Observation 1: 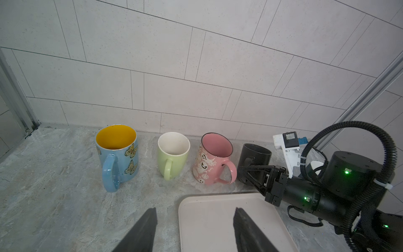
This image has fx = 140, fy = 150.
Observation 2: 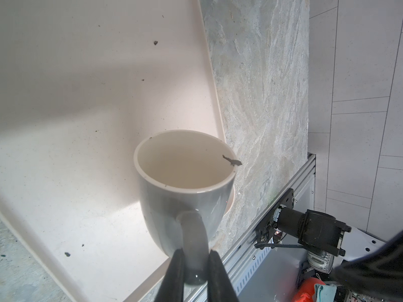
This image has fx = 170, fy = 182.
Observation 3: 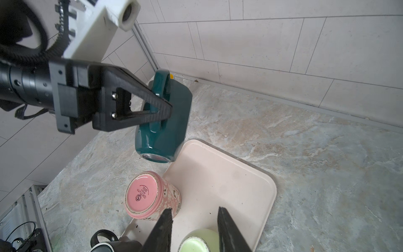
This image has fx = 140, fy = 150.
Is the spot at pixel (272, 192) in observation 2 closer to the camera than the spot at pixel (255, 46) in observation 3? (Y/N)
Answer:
N
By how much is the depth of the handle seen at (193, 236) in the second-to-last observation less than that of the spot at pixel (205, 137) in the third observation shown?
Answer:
36.3 cm
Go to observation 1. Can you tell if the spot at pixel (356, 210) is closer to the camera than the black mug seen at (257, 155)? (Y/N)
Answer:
Y
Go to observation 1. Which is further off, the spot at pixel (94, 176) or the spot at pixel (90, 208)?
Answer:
the spot at pixel (94, 176)
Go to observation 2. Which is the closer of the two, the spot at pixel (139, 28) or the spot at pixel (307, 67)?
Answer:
the spot at pixel (139, 28)
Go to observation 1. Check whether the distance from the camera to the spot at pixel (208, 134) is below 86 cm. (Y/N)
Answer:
Y
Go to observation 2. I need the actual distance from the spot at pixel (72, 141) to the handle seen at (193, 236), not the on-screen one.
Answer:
15.2 cm
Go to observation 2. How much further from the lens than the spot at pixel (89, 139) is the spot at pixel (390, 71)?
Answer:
30.9 cm
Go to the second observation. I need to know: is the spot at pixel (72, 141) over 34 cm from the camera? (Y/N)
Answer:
N
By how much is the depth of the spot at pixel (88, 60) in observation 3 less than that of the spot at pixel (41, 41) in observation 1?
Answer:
19.6 cm
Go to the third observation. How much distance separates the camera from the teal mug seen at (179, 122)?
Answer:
20.9 cm
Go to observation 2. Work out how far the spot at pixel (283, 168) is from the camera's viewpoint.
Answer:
49.4 cm
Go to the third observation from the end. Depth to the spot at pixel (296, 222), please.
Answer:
38.8 cm
